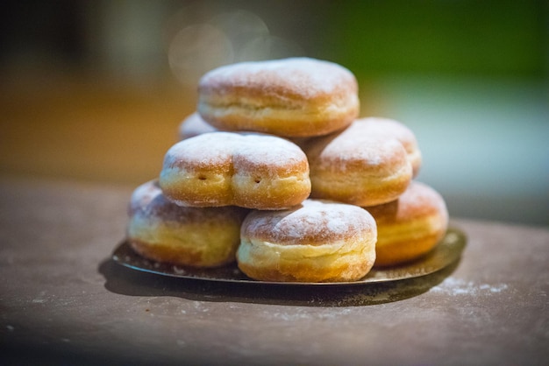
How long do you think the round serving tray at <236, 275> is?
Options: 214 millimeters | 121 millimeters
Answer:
214 millimeters
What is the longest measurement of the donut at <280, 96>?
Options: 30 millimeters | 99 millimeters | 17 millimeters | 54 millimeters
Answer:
99 millimeters
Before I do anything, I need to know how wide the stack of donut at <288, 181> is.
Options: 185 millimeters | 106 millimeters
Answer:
185 millimeters
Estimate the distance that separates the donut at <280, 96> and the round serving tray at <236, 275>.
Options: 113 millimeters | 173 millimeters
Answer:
113 millimeters
